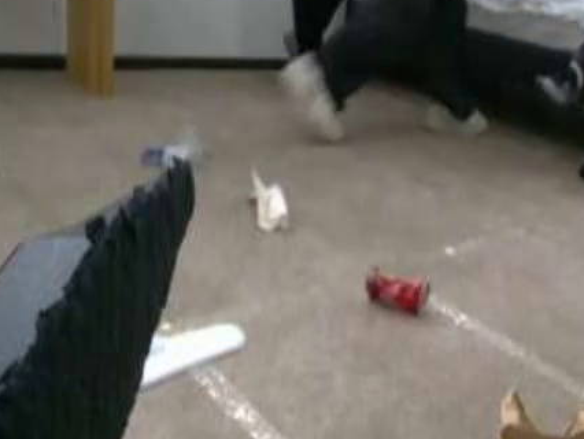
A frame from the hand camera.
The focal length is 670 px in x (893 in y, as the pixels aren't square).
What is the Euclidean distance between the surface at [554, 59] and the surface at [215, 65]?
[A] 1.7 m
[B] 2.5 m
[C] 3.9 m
A
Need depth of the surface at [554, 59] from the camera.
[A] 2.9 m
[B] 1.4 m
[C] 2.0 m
A
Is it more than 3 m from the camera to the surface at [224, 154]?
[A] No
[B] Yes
A
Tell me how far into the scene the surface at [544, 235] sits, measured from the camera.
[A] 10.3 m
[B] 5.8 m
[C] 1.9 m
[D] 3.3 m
C
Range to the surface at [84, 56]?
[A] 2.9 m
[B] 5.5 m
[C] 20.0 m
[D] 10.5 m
A
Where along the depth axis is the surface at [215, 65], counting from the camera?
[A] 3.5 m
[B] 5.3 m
A
